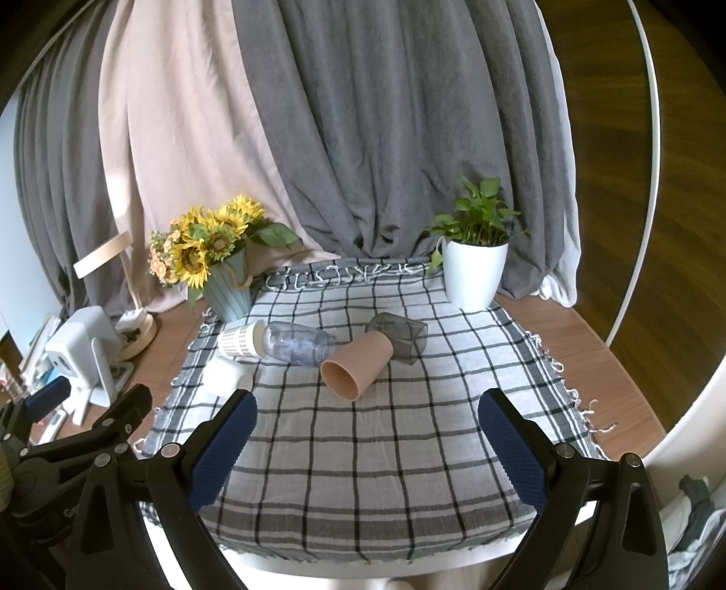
[request] Figure out the length of the tan cup at column 354, row 367. (in inches)
[reply] Around 4.7 in.
[request] Could you tell me the width of the tan cup at column 354, row 367? (in inches)
[reply] Around 2.6 in.
[request] How far is the sunflower vase at column 228, row 293 from where the picture was taken? (in inches)
[reply] Around 22.2 in.
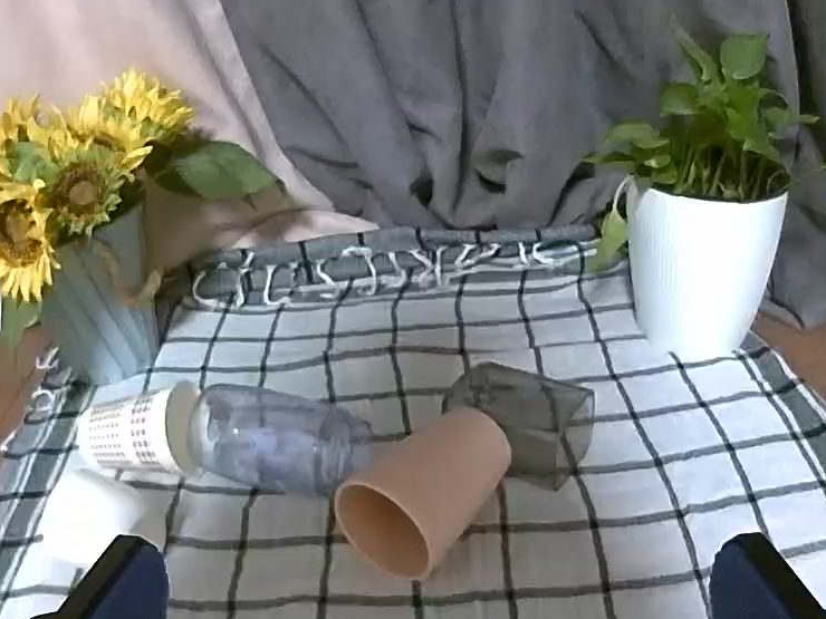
[request] How far is the tan cup at column 418, row 497 from where the picture was taken? (in inches)
[reply] Around 15.0 in.
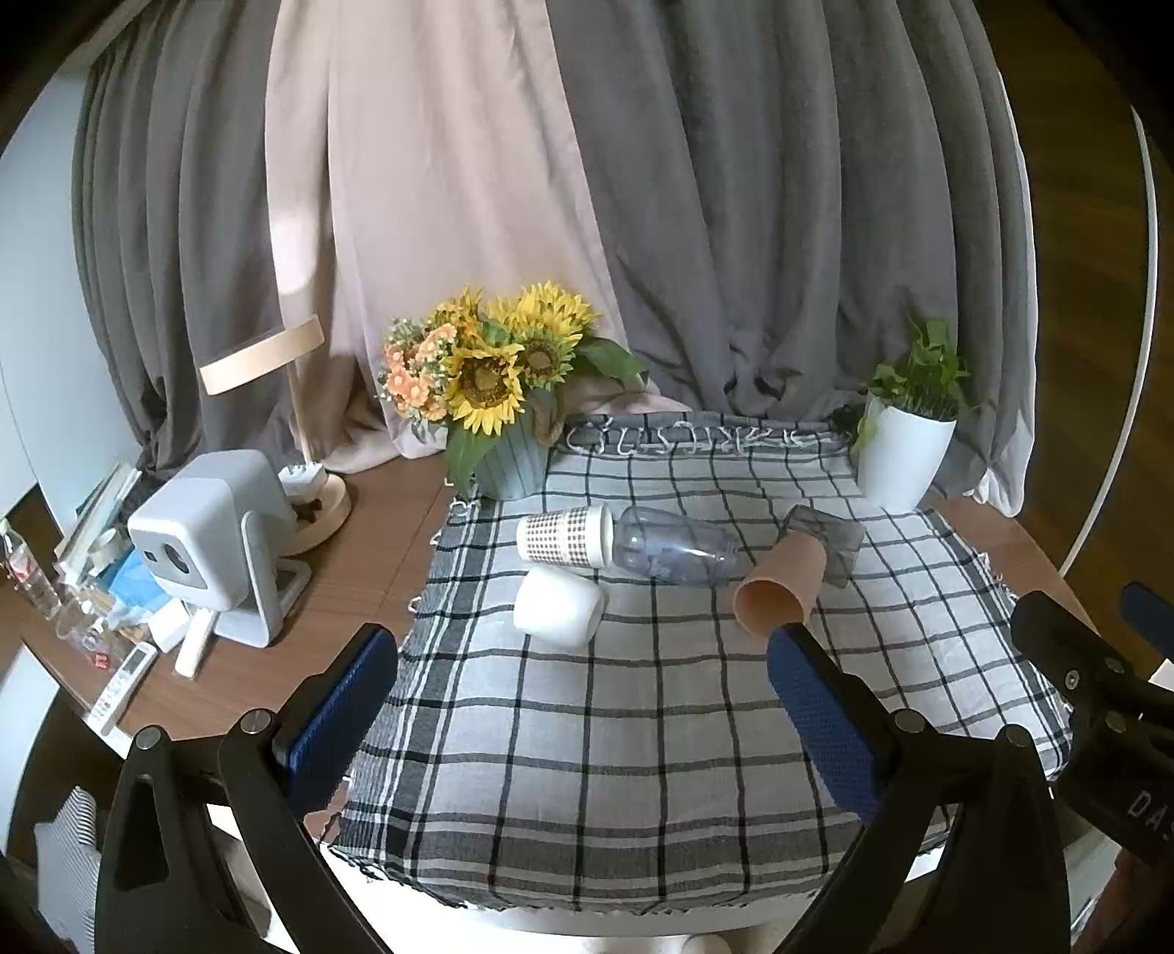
[request] How far is the white cup at column 556, row 604 from where the picture was taken? (in inches)
[reply] Around 14.7 in.
